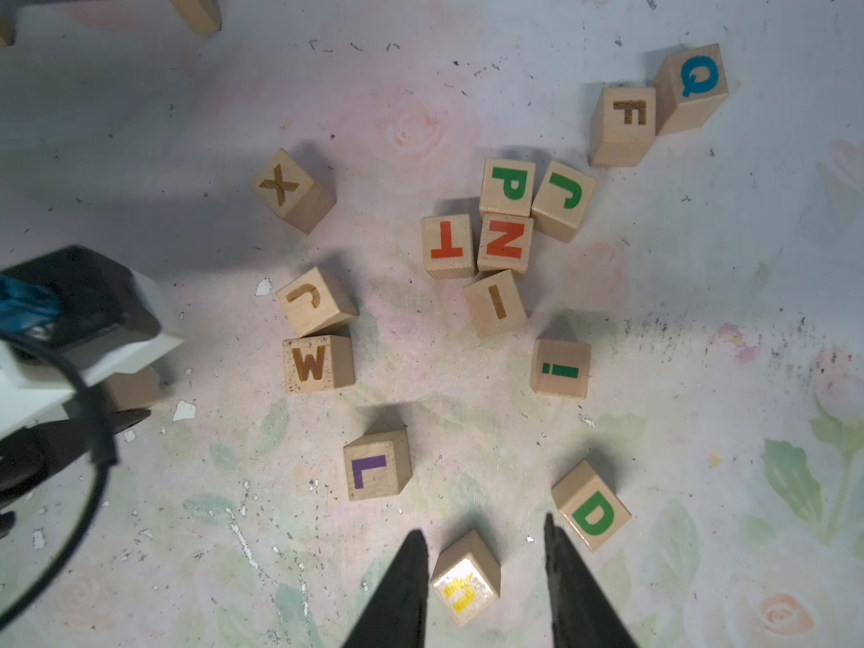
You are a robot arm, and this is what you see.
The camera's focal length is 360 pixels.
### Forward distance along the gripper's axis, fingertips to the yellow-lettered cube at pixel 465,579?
~63 millimetres

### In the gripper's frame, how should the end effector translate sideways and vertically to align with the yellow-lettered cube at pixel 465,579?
left 7 millimetres, down 119 millimetres

